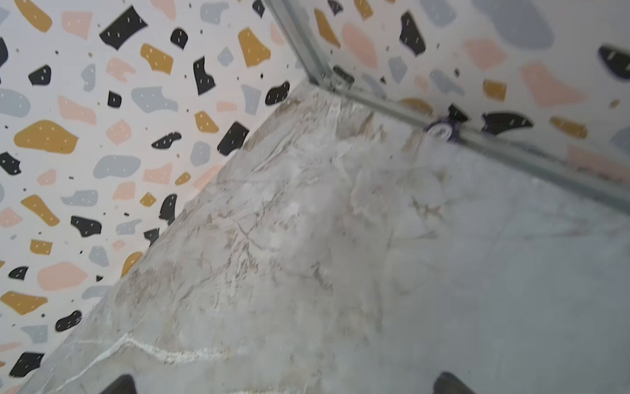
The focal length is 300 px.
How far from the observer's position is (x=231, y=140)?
48.6cm

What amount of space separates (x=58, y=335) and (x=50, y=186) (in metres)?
0.258

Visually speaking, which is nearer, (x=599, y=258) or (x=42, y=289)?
(x=599, y=258)

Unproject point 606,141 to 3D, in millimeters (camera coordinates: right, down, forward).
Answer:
(208, -36, 243)

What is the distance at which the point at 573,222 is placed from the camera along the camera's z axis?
0.693ft

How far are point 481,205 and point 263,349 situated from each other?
21.2cm

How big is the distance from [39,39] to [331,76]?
362 millimetres

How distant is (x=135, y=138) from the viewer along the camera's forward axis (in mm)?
406

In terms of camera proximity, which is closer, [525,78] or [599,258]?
[599,258]

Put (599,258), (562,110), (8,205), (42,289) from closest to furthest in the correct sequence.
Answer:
1. (599,258)
2. (562,110)
3. (8,205)
4. (42,289)

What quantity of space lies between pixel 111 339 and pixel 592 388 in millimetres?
477

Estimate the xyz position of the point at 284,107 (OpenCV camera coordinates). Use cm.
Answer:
(-5.0, -12.5, 46.5)

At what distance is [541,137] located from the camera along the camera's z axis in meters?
0.282

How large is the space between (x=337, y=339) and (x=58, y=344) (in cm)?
52.9

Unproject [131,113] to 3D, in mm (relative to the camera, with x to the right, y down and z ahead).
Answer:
(-249, -104, 390)

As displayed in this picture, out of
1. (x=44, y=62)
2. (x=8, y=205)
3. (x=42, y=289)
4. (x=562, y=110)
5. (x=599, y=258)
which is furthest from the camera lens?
(x=42, y=289)

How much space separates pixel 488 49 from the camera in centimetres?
26.9

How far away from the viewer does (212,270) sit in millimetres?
351

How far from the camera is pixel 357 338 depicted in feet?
0.758

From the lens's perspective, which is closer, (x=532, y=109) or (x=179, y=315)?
(x=532, y=109)

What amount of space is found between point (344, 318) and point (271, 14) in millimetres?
393

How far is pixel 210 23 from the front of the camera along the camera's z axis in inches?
15.74

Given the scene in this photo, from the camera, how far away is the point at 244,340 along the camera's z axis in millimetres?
277
